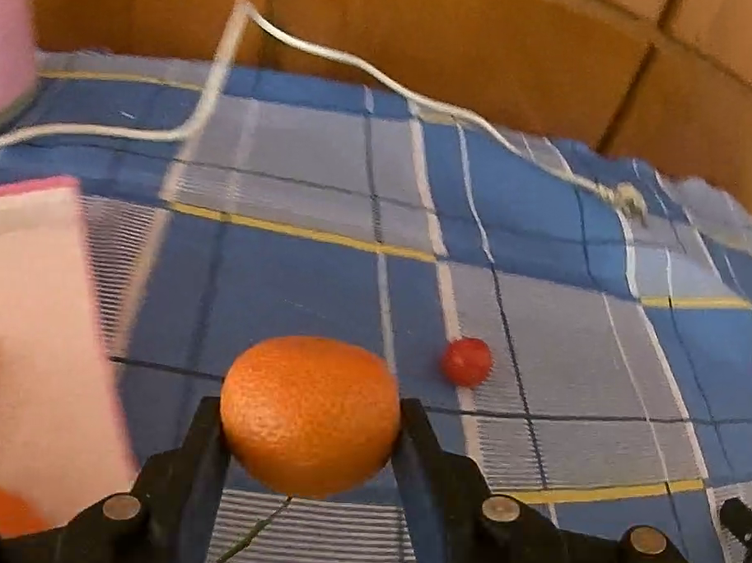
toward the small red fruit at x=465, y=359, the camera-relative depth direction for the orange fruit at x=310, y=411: farther
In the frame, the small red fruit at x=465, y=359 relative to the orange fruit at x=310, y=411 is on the right.
